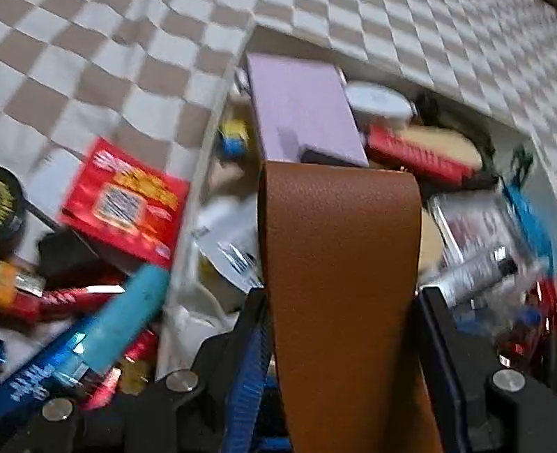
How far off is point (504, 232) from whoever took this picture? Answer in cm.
26.6 centimetres.
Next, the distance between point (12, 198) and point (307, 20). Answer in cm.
33.6 centimetres.
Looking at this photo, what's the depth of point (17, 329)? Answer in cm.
17.1 centimetres.
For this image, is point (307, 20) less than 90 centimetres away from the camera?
Yes.
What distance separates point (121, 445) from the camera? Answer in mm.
69 millimetres.
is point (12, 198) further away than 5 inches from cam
Yes.
